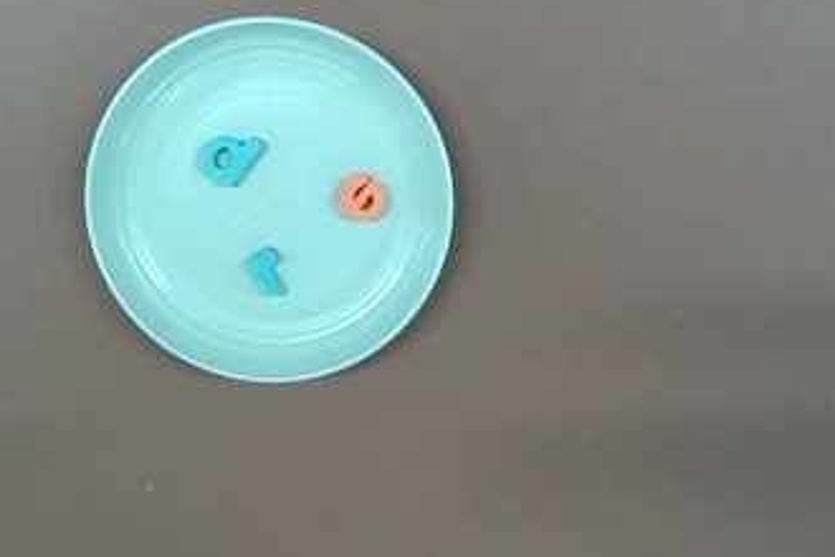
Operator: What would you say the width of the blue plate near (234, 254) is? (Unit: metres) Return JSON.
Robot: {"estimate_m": 0.198}
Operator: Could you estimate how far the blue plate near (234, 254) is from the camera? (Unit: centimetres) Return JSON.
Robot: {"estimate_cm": 55.2}
